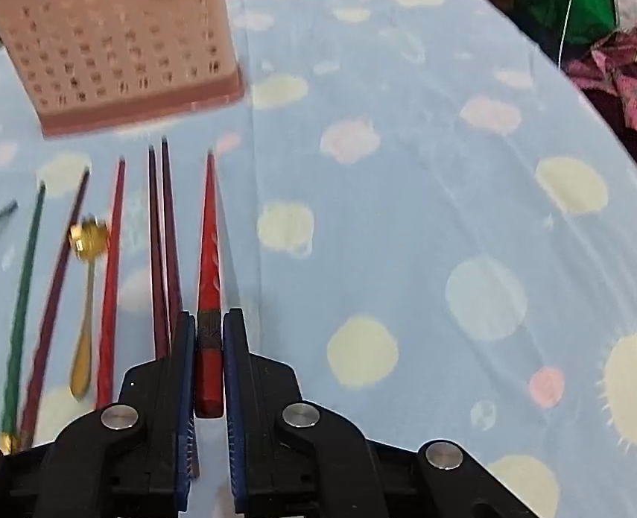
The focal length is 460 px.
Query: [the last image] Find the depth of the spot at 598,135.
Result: 30.3 cm
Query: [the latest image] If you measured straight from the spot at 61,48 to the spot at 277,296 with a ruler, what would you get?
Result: 25.2 cm
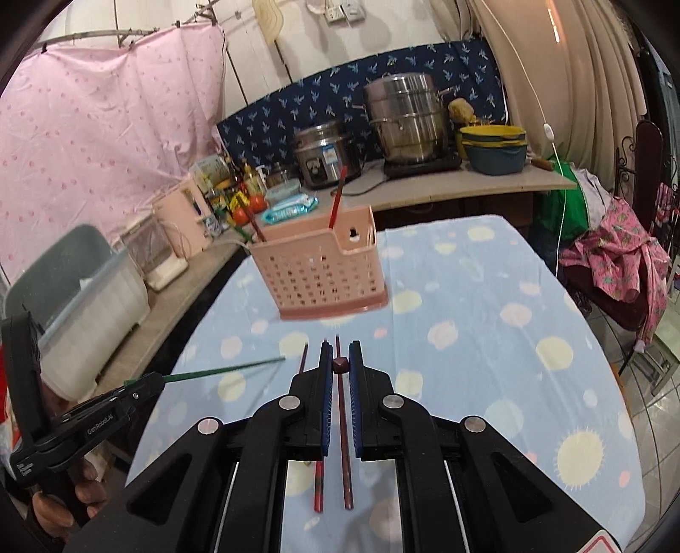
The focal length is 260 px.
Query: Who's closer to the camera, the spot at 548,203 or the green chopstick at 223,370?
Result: the green chopstick at 223,370
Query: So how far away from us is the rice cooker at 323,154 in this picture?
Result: 91.6 cm
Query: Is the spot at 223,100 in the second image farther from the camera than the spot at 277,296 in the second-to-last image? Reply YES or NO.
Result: YES
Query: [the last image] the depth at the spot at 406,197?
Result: 69.2 cm
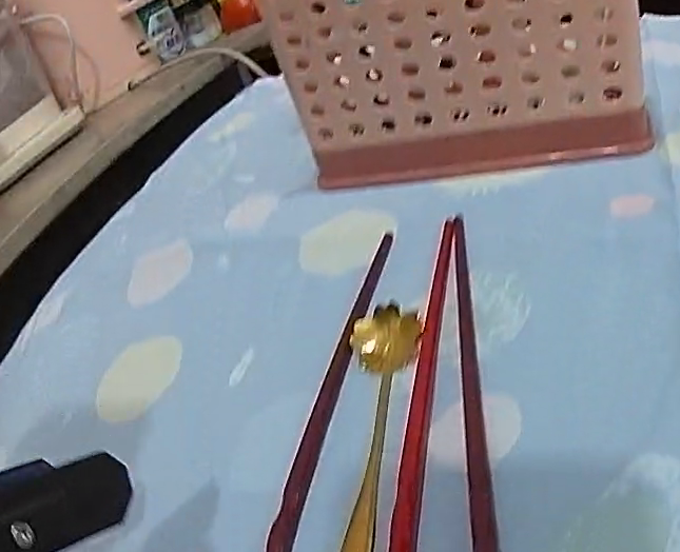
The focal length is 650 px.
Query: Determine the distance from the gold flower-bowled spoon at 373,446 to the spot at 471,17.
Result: 20.0 cm
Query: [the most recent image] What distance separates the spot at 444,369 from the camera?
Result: 22.2 cm
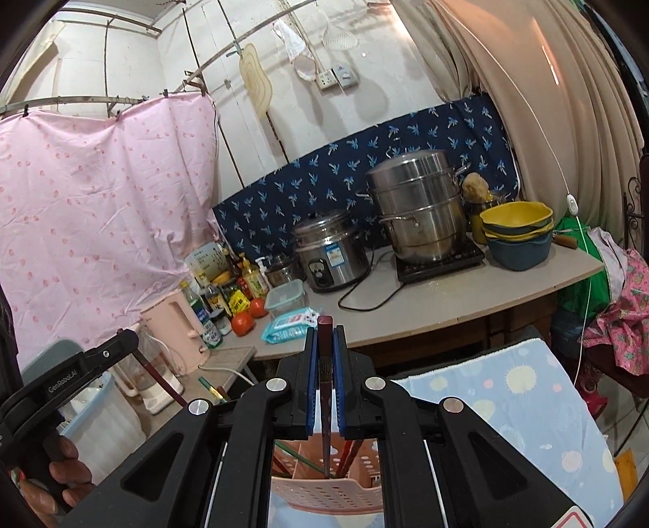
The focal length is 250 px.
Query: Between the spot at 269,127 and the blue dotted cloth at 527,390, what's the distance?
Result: 136.9 cm
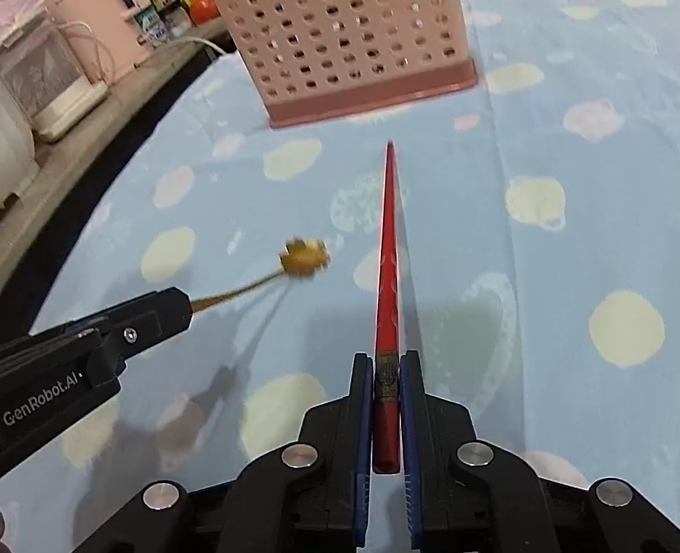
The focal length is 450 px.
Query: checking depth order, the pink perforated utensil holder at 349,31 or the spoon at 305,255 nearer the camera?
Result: the spoon
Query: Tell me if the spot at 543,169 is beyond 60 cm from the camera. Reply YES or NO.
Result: NO
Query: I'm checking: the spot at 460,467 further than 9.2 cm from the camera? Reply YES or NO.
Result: NO
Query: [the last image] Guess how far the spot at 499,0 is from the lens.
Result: 42.6 cm
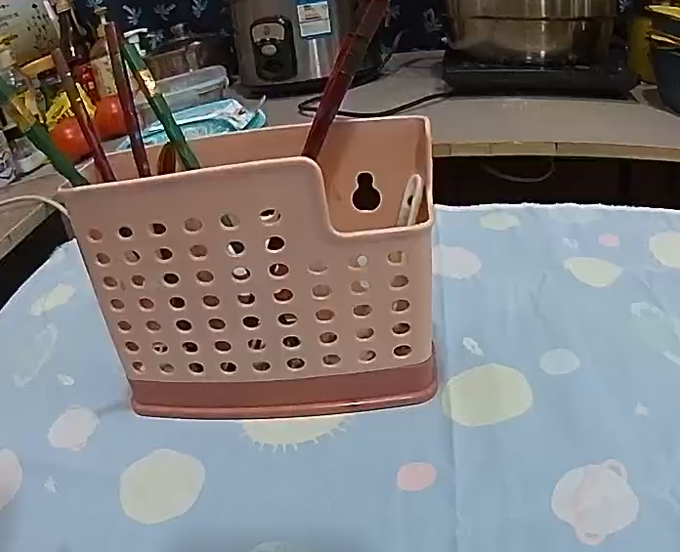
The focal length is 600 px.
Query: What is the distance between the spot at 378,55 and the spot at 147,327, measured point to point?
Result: 80.7 cm
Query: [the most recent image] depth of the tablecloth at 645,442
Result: 27.2 cm
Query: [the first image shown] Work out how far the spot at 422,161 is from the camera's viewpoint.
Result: 29.0 cm
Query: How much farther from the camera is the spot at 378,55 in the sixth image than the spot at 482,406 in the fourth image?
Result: 69.1 cm
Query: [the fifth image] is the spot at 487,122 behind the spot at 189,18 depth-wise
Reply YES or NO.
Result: NO
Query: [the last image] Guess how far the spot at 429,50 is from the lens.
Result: 120.0 cm
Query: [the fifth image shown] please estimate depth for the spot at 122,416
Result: 23.7 cm
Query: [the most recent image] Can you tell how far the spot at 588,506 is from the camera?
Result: 24.4 cm
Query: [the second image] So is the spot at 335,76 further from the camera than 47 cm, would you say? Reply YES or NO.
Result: YES
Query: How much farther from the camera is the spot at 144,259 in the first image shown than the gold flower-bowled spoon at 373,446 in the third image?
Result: 5.0 cm
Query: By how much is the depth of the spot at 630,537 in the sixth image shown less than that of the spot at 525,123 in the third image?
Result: 8.7 cm
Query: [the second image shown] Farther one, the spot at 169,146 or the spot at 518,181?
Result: the spot at 169,146
